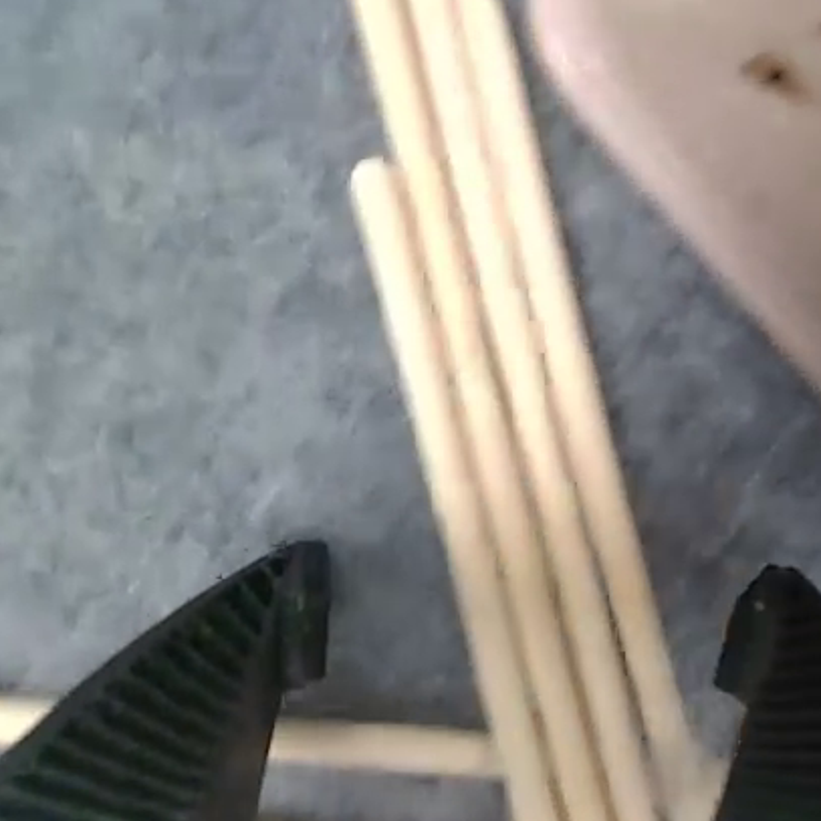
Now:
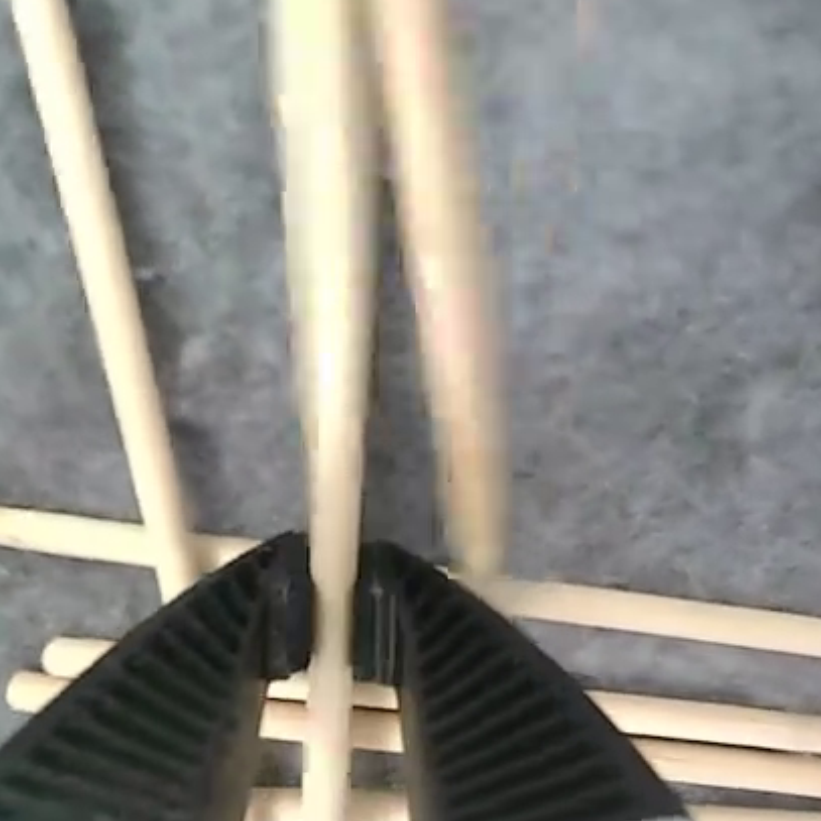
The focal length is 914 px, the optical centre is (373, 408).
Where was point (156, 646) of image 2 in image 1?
on the gripper
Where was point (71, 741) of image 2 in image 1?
on the gripper
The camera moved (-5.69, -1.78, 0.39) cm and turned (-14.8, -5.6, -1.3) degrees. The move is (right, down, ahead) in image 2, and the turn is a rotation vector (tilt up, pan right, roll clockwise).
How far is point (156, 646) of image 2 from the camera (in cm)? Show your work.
Match in image 1: it moves with the camera, so can't triangulate
Estimated depth: about 10.5 cm
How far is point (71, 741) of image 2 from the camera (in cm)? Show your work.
Match in image 1: it moves with the camera, so can't triangulate
Estimated depth: about 9.2 cm
